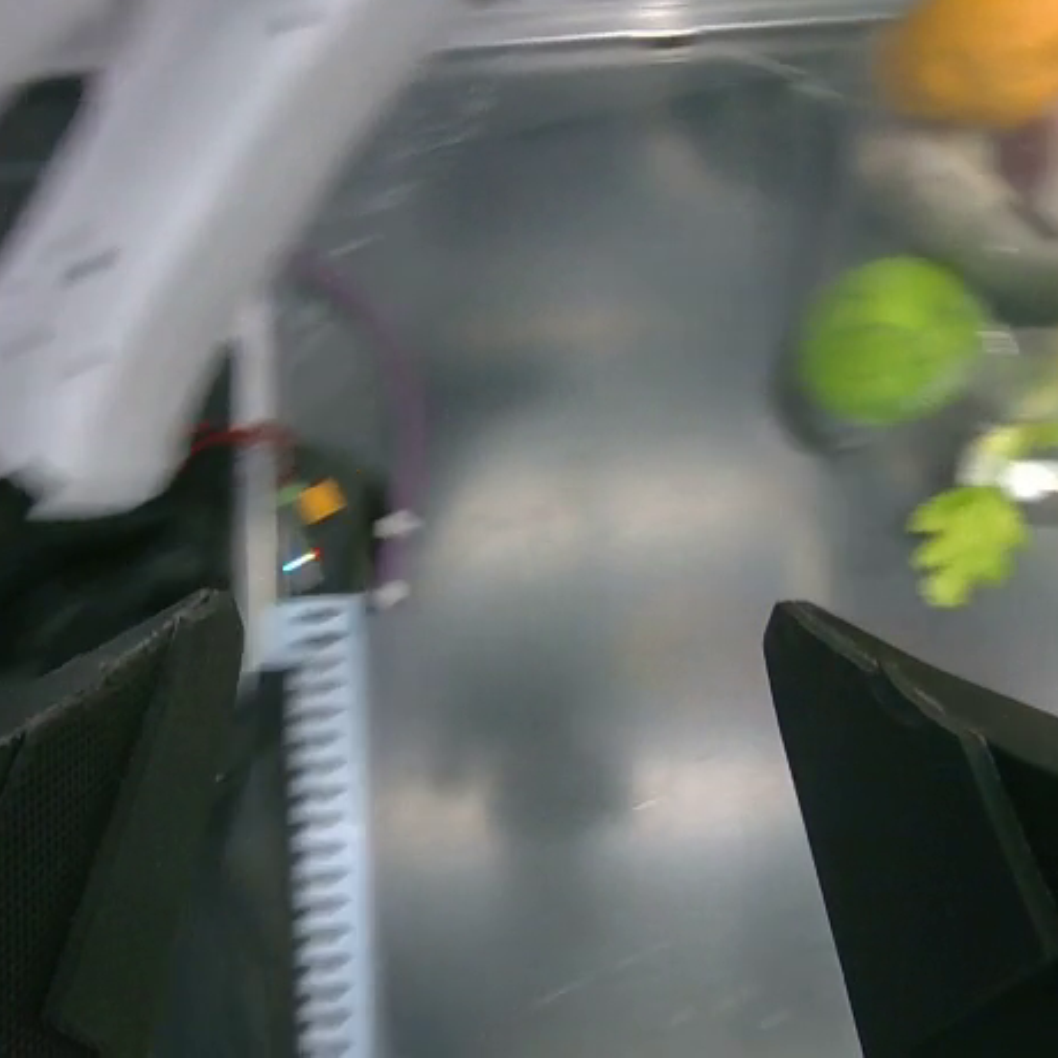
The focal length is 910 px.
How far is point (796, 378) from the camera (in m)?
0.418
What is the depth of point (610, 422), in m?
0.416
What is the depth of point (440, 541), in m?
0.404
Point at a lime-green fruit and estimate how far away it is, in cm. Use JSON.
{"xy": [893, 334], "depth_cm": 39.8}
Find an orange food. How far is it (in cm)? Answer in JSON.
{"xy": [994, 44], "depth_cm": 35.1}
